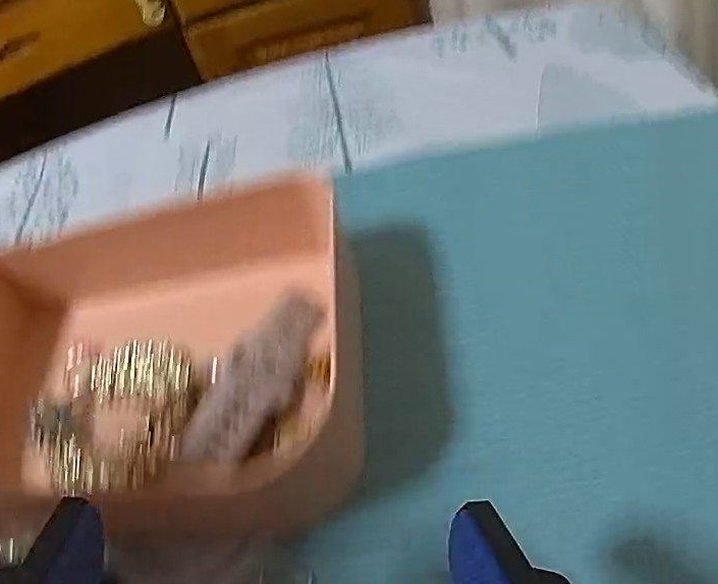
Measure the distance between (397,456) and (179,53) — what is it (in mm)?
924

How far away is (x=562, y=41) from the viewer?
14.82 inches

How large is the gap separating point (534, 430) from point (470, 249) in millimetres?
91

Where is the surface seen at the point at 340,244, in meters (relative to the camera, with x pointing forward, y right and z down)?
(0.235, -0.007, -0.018)

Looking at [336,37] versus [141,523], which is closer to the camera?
[141,523]

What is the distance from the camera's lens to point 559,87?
341mm

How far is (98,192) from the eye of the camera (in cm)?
37.4

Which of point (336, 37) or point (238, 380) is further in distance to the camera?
point (336, 37)

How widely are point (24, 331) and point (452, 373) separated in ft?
0.701

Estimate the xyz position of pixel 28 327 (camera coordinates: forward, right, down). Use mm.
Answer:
(293, -169, 16)

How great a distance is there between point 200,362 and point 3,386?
0.345 feet

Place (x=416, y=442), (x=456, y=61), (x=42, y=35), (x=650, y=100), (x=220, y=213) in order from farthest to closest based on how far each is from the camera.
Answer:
(x=42, y=35) > (x=456, y=61) > (x=650, y=100) > (x=220, y=213) > (x=416, y=442)

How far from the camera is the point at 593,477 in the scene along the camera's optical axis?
0.188 m

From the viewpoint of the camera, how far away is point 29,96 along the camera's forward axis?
3.308 feet

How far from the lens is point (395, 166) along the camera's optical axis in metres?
0.319

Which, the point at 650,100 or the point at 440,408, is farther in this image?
the point at 650,100

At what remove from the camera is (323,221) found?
27.3cm

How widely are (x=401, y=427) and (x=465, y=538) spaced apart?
111 millimetres

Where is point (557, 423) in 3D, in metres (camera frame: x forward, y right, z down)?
(0.204, 0.068, 0.043)

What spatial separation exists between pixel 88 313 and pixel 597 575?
0.253 metres

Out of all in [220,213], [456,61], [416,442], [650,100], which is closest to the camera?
[416,442]

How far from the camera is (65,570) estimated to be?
0.085 m

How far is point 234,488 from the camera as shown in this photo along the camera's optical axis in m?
0.176
